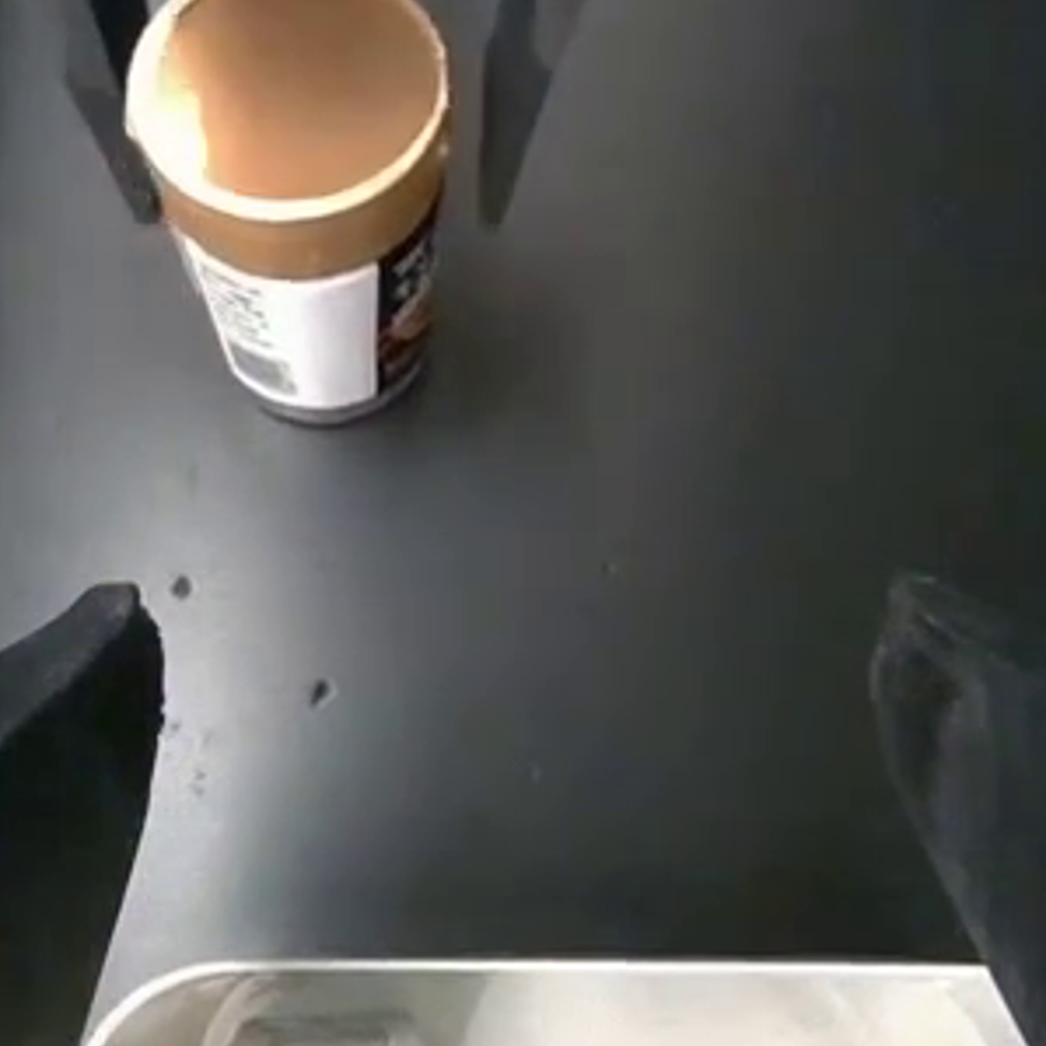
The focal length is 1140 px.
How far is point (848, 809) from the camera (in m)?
0.28
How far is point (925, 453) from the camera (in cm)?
30.7
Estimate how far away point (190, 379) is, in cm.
31.2
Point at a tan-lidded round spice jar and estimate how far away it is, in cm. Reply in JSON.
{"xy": [288, 64], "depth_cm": 20.1}
